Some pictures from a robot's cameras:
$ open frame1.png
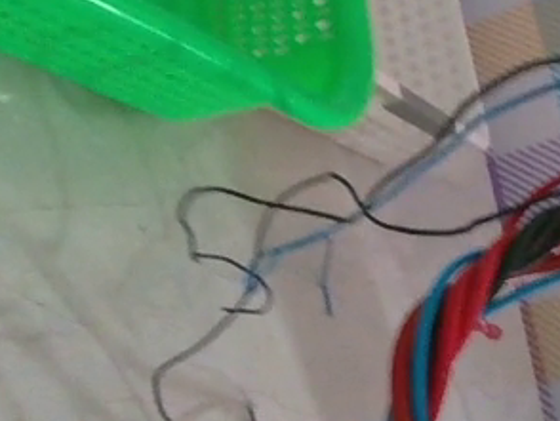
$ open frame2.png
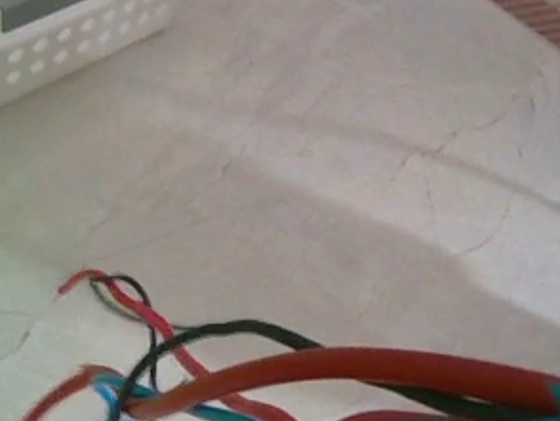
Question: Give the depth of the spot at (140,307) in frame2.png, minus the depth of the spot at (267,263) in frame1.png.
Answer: -3.2 inches

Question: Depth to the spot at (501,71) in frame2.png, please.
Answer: 21.3 inches

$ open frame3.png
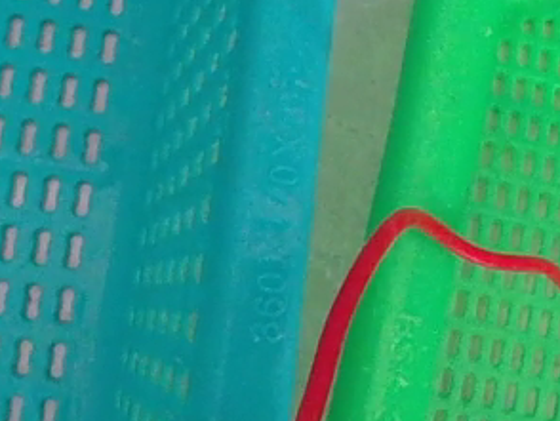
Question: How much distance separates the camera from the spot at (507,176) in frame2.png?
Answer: 18.6 inches

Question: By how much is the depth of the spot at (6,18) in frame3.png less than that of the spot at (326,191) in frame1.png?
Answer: 11.1 inches

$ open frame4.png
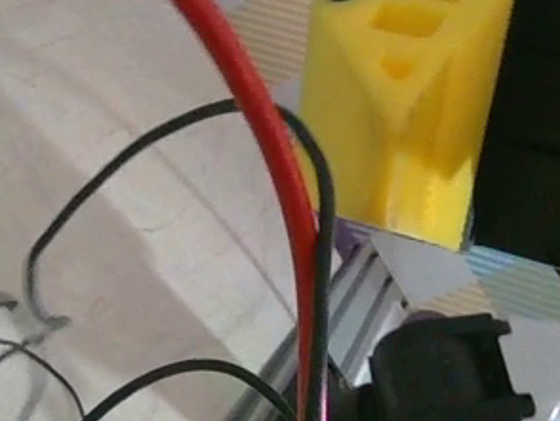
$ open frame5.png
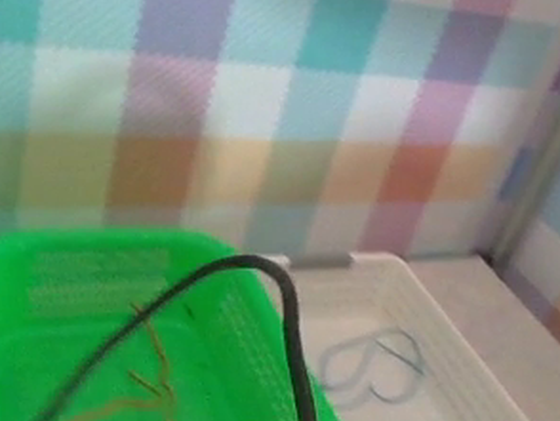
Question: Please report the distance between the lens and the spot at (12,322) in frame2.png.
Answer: 12.7 inches

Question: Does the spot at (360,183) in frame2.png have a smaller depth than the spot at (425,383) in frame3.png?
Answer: no

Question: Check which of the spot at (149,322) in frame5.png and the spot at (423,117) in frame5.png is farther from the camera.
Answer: the spot at (423,117) in frame5.png

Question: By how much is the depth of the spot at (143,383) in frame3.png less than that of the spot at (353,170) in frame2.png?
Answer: 10.8 inches

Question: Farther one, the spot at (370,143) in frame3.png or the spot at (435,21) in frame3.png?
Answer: the spot at (370,143) in frame3.png

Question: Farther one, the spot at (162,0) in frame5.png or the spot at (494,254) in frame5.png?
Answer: the spot at (494,254) in frame5.png

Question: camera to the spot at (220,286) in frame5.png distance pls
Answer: 29.9 inches

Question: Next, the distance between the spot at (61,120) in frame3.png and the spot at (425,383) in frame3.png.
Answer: 5.4 inches

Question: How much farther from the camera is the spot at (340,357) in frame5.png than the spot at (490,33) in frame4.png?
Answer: 27.1 inches

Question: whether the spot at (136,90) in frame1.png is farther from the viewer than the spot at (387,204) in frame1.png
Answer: no

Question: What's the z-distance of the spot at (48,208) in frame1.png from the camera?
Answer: 12.2 inches

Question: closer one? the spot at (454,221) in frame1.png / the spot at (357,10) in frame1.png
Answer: the spot at (357,10) in frame1.png

